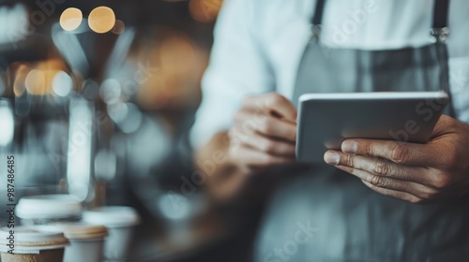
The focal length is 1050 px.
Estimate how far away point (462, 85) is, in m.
1.510
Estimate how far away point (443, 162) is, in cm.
144.8
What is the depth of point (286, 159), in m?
1.610
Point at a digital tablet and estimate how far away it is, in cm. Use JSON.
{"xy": [364, 120], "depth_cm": 139.2}
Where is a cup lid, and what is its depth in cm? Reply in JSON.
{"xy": [48, 207], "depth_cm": 145.5}
